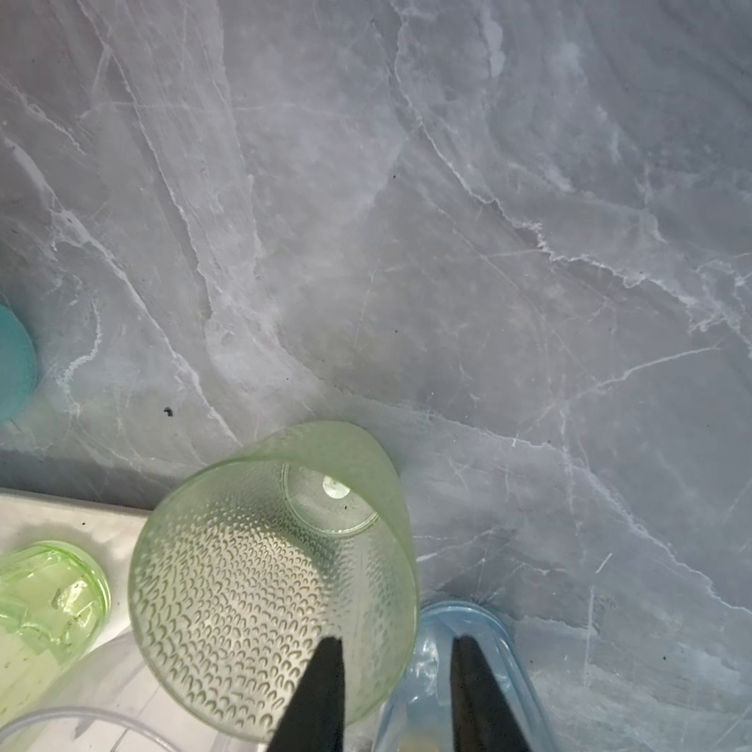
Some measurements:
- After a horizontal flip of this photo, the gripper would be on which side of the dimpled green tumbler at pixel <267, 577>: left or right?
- Left.
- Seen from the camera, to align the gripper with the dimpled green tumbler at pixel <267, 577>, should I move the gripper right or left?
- Left.
